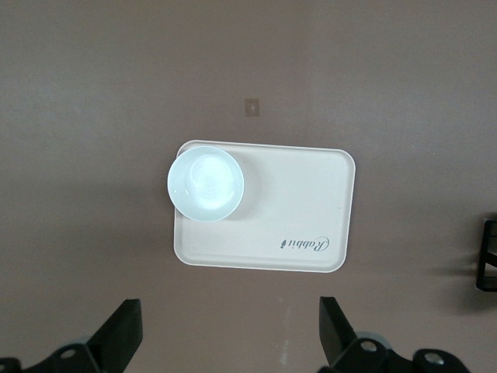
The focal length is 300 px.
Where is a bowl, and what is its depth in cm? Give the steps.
Pixel: (206, 176)
Edges: (168, 184), (243, 184)
Size in the image = 243 - 168 = 75 px
Real size ≈ 11.8 cm
Distance = focal length · real size / size in the image = 300 · 11.8 / 75 = 47.2 cm
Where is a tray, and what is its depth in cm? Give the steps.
Pixel: (289, 223)
Edges: (259, 269), (267, 145)
Size in the image = √((267 - 259)² + (269 - 145)²) = 124 px
Real size ≈ 22.0 cm
Distance = focal length · real size / size in the image = 300 · 22.0 / 124 = 53.2 cm
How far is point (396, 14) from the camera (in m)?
0.49
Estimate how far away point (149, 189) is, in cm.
52.4
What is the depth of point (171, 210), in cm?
52.9
